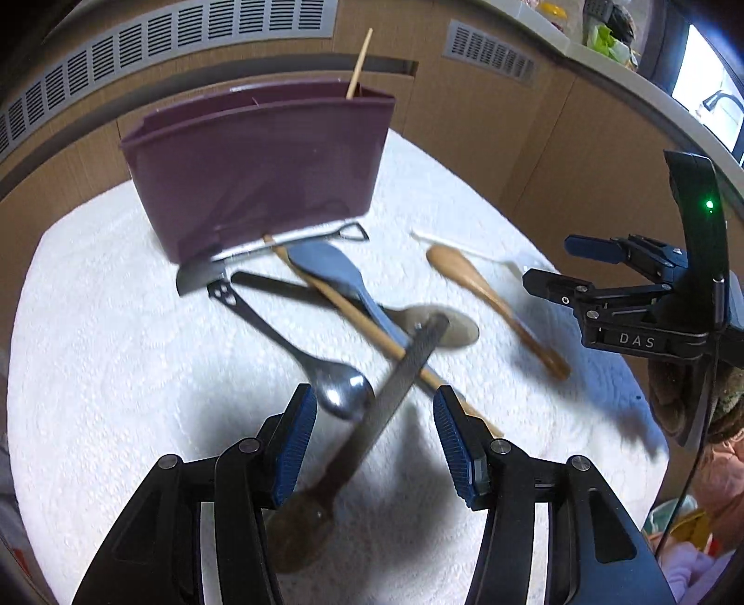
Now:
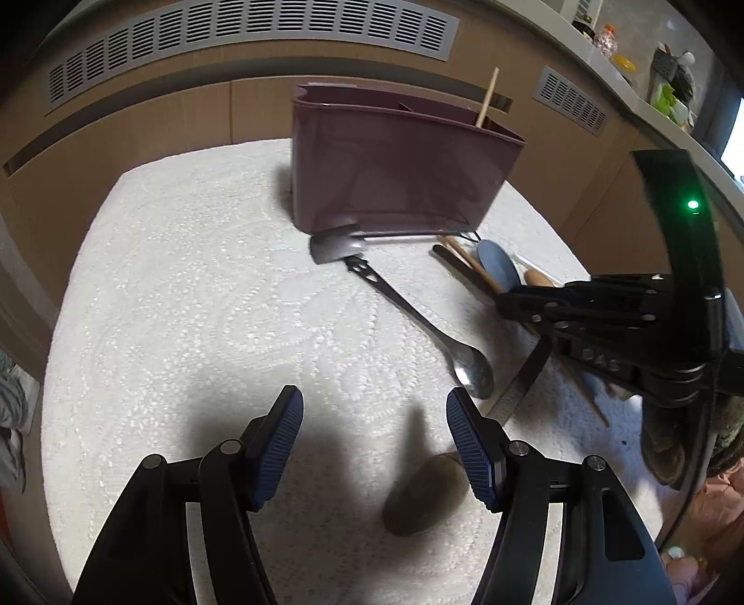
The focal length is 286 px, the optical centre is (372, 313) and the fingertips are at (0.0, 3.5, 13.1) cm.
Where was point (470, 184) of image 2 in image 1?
[345, 165]
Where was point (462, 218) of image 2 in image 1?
[340, 206]
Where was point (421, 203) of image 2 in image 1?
[289, 202]
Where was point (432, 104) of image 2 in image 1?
[291, 87]
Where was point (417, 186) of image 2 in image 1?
[281, 186]
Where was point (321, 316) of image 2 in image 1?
[182, 353]
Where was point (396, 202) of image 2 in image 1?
[259, 209]
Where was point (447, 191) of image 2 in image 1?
[319, 180]
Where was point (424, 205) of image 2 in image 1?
[292, 204]
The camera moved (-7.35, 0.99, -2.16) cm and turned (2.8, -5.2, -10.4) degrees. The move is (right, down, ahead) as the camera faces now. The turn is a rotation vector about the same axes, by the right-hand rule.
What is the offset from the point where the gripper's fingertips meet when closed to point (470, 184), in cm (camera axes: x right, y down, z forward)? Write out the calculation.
Match in image 1: (345, 165)
Lens distortion: too large to triangulate
Estimated depth ≈ 21.2 cm
Right of the camera ≈ 8.2 cm
Down from the camera ≈ -10.9 cm
From the fingertips = (right, down, depth) - fingertips = (8.2, -10.9, 21.2) - (0.0, 3.5, 13.1) = (8.2, -14.4, 8.1) cm
Between the fingers? no
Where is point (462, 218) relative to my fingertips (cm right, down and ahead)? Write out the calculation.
Match in image 1: (340, 206)
Lens distortion: too large to triangulate
Estimated depth ≈ 24.5 cm
Right of the camera ≈ 8.3 cm
Down from the camera ≈ -8.8 cm
From the fingertips = (right, down, depth) - fingertips = (8.3, -8.8, 24.5) - (0.0, 3.5, 13.1) = (8.3, -12.3, 11.4) cm
Between the fingers? no
